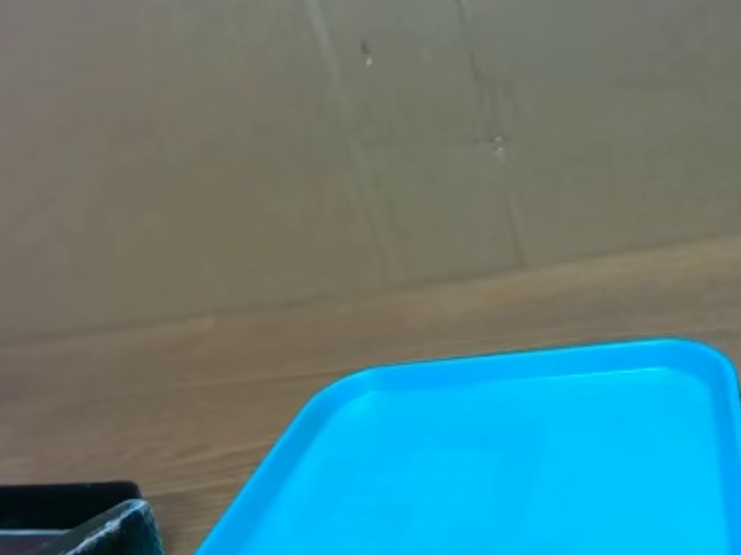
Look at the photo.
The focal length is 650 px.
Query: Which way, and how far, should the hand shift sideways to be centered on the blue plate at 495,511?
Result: 1.3 cm right
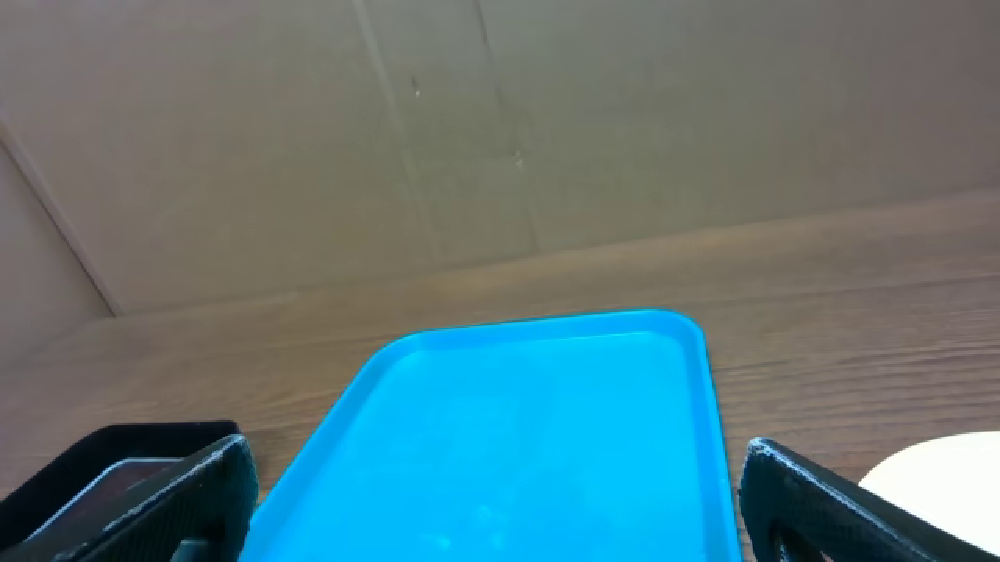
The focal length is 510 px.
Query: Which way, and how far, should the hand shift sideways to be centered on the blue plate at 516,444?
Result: 1.3 cm right
